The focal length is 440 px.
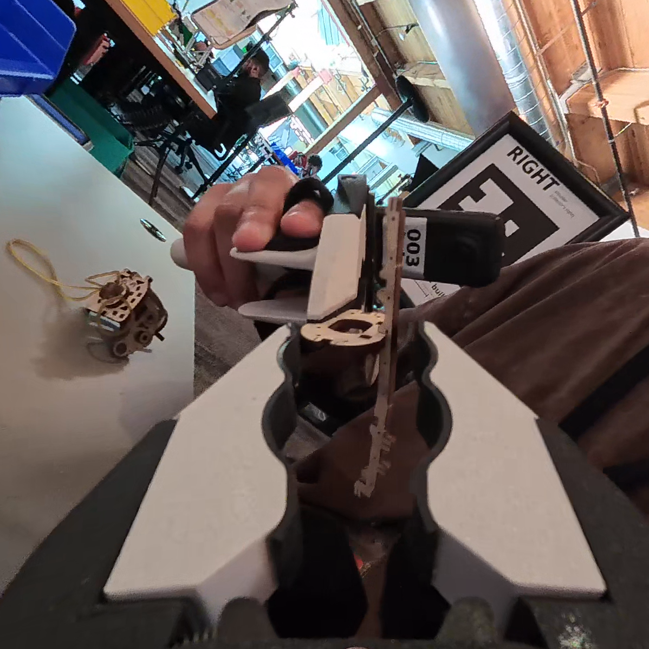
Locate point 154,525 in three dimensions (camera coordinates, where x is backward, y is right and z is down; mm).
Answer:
(-71, -27, 33)

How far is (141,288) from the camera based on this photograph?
0.330 meters

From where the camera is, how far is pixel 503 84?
12.883ft

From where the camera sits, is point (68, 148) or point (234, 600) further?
point (68, 148)

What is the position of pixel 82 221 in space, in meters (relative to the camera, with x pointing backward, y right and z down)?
(-0.438, -0.219, -0.089)

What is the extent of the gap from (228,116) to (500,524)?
169.93 inches

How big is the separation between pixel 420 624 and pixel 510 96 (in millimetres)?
4557

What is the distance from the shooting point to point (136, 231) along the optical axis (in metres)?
0.532

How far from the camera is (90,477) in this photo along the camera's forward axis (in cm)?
22.9

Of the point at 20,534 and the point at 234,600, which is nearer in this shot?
the point at 234,600

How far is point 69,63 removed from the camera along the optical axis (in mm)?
1525

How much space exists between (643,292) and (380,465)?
0.297 meters

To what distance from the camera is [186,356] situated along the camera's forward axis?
16.03 inches

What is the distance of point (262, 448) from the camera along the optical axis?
0.085 m

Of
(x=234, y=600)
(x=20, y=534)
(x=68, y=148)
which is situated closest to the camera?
(x=234, y=600)

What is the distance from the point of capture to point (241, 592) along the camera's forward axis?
63mm

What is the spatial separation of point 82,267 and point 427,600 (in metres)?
0.357

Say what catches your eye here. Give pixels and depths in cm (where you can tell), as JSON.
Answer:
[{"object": "small built wooden sub-assembly", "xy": [127, 312], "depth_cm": 31.9}, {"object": "small round wooden disc", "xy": [343, 329]}, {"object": "long notched wooden strip", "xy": [387, 349], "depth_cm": 14.2}]
